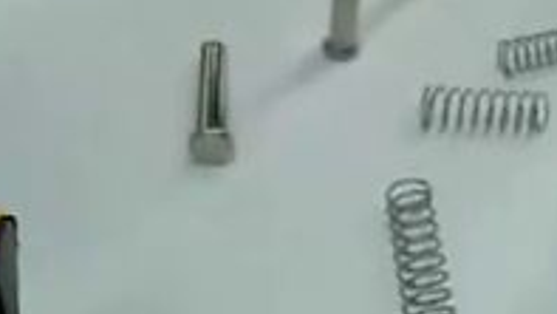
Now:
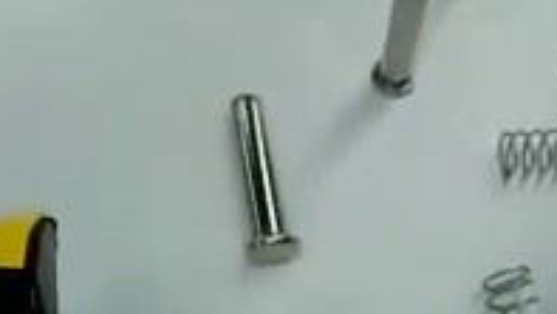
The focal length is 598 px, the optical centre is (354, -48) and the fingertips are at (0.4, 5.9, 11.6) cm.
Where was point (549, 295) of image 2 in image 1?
[451, 220]
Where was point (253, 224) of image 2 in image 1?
[200, 126]
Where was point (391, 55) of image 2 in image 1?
[336, 22]
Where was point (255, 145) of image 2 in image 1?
[214, 76]
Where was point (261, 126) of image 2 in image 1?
[221, 64]
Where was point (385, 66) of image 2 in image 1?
[333, 36]
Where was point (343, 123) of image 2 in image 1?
[293, 74]
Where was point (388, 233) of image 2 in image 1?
[315, 154]
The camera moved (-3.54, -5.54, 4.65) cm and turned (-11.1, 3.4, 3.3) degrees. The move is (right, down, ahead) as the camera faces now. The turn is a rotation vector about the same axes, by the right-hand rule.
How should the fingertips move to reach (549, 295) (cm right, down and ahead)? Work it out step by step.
In image 1: (451, 220)
Lens distortion: too large to triangulate
Estimated depth ≈ 15.9 cm
Right of the camera ≈ 6.2 cm
Down from the camera ≈ 10.8 cm
From the fingertips = (right, down, depth) - fingertips = (6.2, 10.8, 15.9) - (0.4, 5.9, 11.6) = (5.8, 4.9, 4.3) cm
Between the fingers? no
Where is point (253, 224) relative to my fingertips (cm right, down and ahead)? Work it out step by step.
In image 1: (200, 126)
Lens distortion: large, but it mostly cancels out here
With the camera's turn undone = (200, 126) rotated by (11.1, -3.4, -3.3) degrees = (175, 17)
Shift in y = 17 - 224 = -207 px
Pixels from centre = 17 - (-48) = 65 px
Depth = (focal length × move down - pixels from centre × move ahead) / shift = (598 × (-5.54) - 65 × 4.65) / (-207) = (-3312.92 - 302.25) / (-207) = -3615.17 / (-207) = 17.5 cm
Right of the camera ≈ -3.2 cm
Down from the camera ≈ 8.6 cm
From the fingertips = (right, down, depth) - fingertips = (-3.2, 8.6, 17.5) - (0.4, 5.9, 11.6) = (-3.6, 2.7, 5.9) cm
Between the fingers? no
